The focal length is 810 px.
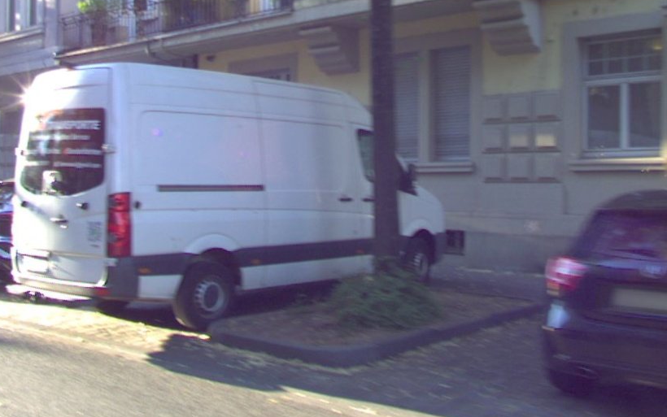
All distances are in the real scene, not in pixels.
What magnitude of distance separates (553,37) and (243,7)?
280 inches

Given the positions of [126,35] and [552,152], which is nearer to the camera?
[552,152]

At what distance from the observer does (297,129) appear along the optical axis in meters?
9.16

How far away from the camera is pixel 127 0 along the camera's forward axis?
20.7 m

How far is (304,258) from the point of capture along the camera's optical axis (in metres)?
9.13

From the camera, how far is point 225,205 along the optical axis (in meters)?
8.26

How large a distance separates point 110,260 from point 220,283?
1.29 m

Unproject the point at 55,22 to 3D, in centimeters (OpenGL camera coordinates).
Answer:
(-701, 457, -2025)

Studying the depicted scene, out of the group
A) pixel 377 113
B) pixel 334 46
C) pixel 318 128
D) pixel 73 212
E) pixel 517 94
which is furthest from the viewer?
pixel 334 46

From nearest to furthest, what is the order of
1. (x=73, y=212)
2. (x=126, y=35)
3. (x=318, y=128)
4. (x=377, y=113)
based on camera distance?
(x=73, y=212) < (x=377, y=113) < (x=318, y=128) < (x=126, y=35)

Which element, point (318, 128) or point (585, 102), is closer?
point (318, 128)

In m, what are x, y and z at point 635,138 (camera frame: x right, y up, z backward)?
(4.48, 1.02, -12.04)

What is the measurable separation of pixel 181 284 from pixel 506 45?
7078 mm

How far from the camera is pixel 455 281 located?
12.0 metres

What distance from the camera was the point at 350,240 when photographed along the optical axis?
9785 mm

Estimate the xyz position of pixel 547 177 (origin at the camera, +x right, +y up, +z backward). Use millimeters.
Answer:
(3271, 461, -12413)

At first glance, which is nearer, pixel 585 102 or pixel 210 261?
pixel 210 261

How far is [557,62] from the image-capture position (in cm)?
1234

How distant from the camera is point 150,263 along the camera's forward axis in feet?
25.0

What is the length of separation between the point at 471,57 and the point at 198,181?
23.0 ft

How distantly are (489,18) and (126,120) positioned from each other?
271 inches

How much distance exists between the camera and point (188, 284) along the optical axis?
7.95m

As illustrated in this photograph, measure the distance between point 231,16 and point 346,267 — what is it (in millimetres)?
9169
